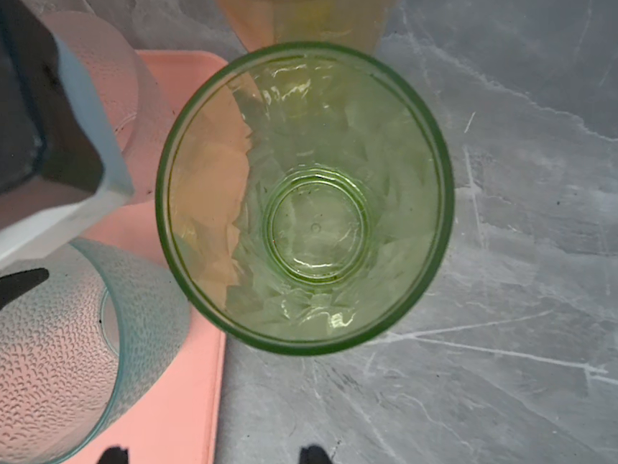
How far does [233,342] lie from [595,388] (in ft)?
0.587

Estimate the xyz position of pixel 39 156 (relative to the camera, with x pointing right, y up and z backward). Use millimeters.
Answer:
(-34, 9, -55)

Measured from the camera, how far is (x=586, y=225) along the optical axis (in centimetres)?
27.1

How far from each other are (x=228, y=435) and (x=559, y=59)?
258 millimetres

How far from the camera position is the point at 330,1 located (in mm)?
146

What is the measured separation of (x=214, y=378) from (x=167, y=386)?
0.092 ft

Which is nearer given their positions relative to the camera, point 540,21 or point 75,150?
point 75,150

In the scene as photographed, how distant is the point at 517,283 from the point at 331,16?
174 mm

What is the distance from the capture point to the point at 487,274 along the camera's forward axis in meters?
0.272

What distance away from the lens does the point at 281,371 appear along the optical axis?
27.3 cm

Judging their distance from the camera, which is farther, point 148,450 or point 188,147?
point 148,450

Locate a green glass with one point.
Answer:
[307, 201]

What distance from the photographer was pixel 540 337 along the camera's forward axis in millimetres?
268

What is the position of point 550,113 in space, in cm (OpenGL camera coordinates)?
(12.2, 5.8, -27.5)

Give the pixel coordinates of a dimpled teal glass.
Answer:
(57,370)

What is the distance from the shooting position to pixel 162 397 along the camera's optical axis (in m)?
0.272

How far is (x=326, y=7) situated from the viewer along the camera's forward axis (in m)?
0.149

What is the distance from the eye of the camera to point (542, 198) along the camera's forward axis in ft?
0.894
